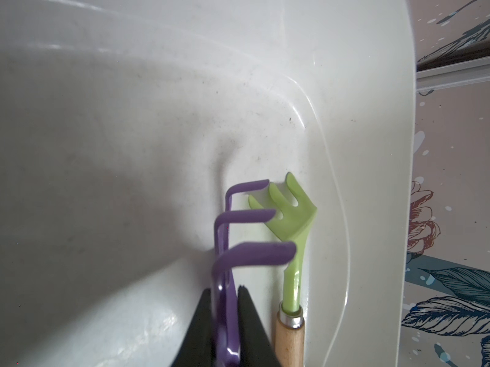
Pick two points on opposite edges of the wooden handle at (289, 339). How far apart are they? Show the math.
Physical span ≈ 2.2 cm
Edges: (275, 339), (304, 340)
Span in pixels = √((304 - 275)² + (340 - 339)²) = 29 px
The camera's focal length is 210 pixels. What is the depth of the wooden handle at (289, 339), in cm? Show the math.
Depth = focal length × physical span / span in pixels = 210 × 2.2 / 29 = 15.9 cm
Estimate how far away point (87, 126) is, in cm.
7.6
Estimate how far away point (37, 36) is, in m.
0.06
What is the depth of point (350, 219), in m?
0.19
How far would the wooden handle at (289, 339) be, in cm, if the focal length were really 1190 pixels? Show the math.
Depth = focal length × physical span / span in pixels = 1190 × 2.2 / 29 = 90.3 cm
